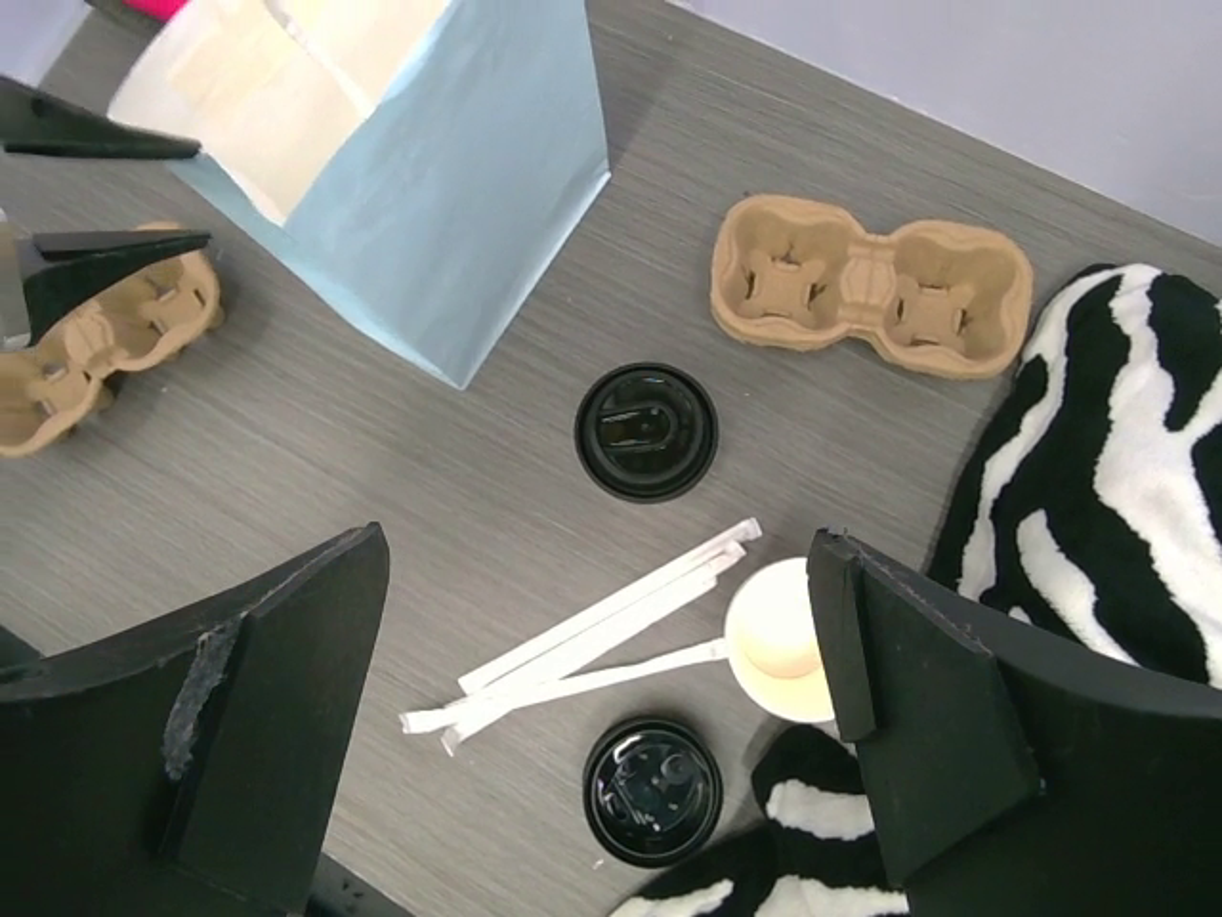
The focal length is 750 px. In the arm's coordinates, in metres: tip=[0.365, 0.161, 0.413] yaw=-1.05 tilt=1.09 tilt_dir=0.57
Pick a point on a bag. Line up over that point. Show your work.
Bag: pixel (409, 148)
Spot straight below the gripper: (651, 602)
Gap right in the picture: about -0.111 m
Gap up in the picture: about 0.208 m
Picture right, in the arm's axes = (cos(yaw), sin(yaw)) = (cos(-1.05), sin(-1.05)) = (0.498, -0.867)
Picture up, in the arm's axes = (-sin(yaw), cos(yaw)) = (0.867, 0.498)
Move = gap right * picture right + gap up * picture up = -0.111 * (0.498, -0.867) + 0.208 * (0.867, 0.498) = (0.125, 0.200) m
Goal = tip + move = (0.365, 0.161) + (0.125, 0.200) = (0.490, 0.361) m
Distance to move = sqrt(0.125^2 + 0.200^2) = 0.236 m
Lined up already (within 0.02 m)? 0.236 >= 0.02, so no
